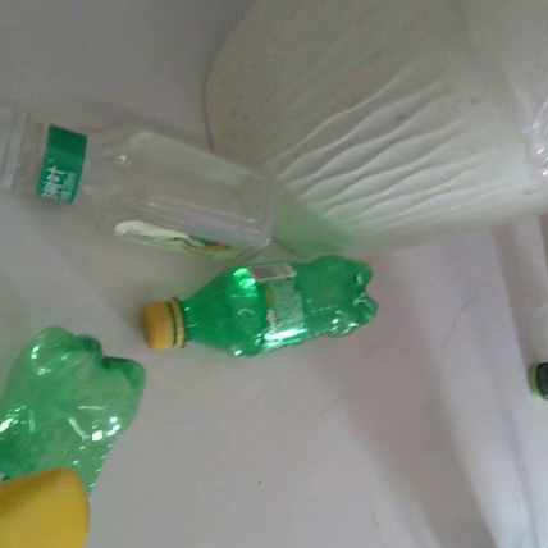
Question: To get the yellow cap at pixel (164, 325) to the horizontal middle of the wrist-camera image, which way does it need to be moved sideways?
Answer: right

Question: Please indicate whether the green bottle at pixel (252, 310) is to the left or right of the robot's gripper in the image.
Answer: left

